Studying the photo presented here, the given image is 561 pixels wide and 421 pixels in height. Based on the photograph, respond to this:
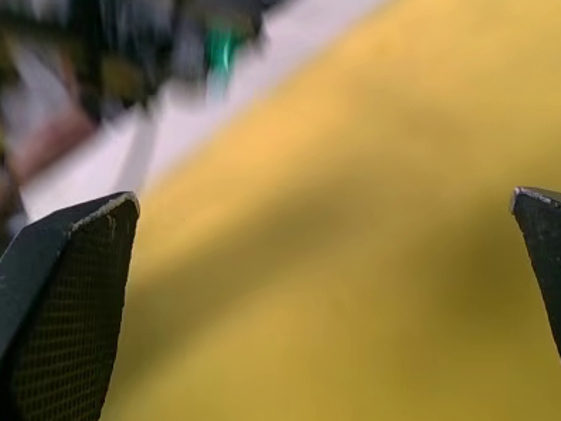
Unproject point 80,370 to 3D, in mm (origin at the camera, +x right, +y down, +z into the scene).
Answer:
(-26, 21, 75)

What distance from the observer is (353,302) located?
28.3cm

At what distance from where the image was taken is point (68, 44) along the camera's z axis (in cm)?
21.2

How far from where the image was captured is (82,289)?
0.247 feet

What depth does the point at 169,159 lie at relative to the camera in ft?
1.698

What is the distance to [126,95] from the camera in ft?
0.742

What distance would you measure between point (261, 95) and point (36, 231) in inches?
17.62

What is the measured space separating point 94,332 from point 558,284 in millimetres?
72

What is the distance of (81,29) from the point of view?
8.33 inches

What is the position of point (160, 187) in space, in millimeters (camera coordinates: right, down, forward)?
(-100, -19, 466)

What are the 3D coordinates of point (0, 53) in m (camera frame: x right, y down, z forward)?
(-0.152, -0.085, 0.293)

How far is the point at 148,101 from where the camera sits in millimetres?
232

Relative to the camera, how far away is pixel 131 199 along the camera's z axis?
10.1cm

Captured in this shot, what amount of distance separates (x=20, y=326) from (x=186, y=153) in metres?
0.453

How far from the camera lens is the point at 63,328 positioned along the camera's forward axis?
69 mm

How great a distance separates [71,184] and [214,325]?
1.084 ft

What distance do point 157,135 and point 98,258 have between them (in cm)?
50.4

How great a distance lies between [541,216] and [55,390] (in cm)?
7.9
